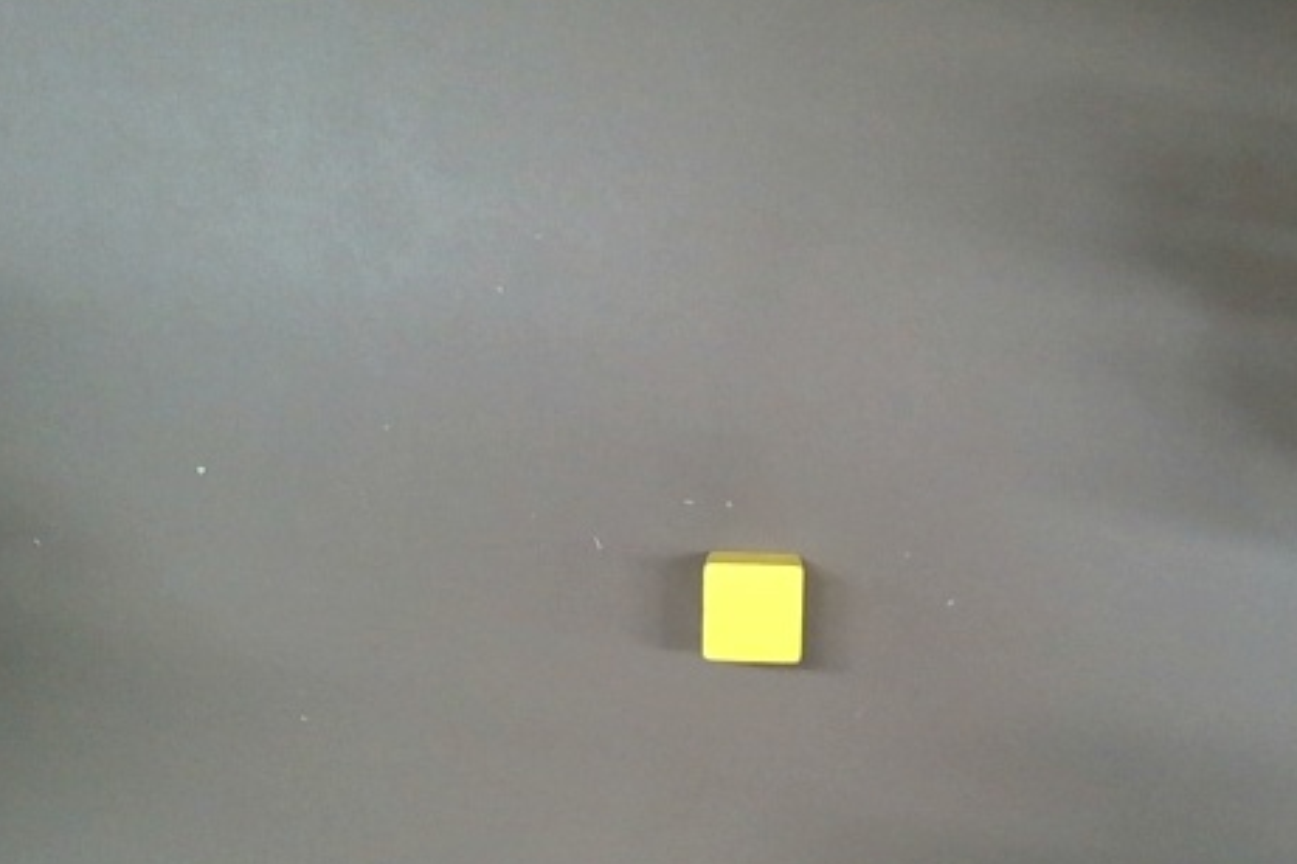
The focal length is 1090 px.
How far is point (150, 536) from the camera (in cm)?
59.5
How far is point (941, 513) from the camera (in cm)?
58.3
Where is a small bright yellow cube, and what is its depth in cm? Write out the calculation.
Position in the image: (749, 586)
Opposite edges: (754, 555), (754, 662)
Size in the image = 662 - 555 = 107 px
True size ~ 5.3 cm
Depth = focal length * true size / size in the image = 1090 * 5.3 / 107 = 54.0 cm
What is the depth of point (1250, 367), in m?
0.569
